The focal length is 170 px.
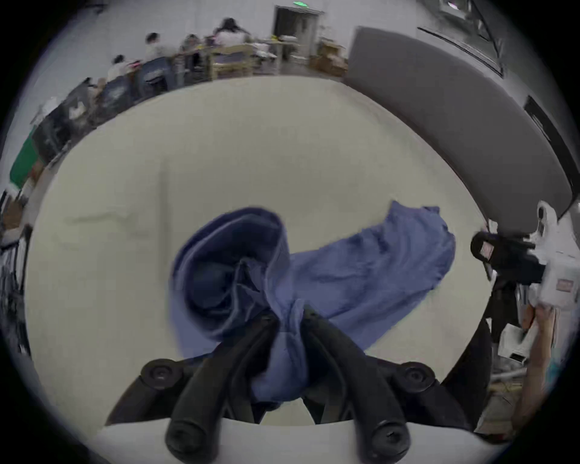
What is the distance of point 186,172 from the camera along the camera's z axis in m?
0.291

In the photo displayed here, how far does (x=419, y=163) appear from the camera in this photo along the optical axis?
447mm

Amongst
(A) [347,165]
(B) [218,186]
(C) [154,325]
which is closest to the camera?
(C) [154,325]

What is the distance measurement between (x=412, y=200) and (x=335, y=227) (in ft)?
0.789

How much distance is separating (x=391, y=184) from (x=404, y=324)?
304 mm

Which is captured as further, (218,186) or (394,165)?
(394,165)

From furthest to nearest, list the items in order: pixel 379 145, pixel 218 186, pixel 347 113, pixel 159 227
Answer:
pixel 347 113, pixel 379 145, pixel 218 186, pixel 159 227

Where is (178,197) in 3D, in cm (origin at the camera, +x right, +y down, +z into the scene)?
(-19.8, -6.3, 26.0)

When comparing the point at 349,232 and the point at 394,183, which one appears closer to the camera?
the point at 349,232

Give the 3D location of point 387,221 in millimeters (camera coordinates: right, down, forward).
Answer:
(181, -22, 286)

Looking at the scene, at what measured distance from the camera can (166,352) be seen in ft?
0.482

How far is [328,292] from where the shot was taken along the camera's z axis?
0.172 meters

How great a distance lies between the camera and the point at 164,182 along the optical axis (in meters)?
0.273

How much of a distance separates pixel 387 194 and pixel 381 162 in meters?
0.124

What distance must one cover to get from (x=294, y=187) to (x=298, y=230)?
0.089m

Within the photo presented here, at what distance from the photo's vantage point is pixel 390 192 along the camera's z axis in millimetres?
336

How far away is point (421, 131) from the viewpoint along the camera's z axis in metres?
0.561

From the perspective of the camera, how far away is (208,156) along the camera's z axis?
0.319 meters

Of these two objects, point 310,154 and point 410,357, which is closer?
point 410,357

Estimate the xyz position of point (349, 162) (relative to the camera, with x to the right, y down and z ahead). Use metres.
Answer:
(0.137, -0.166, 0.365)

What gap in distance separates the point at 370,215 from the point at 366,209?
0.015m

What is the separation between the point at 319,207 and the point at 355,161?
190mm

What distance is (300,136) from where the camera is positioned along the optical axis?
39.0 cm
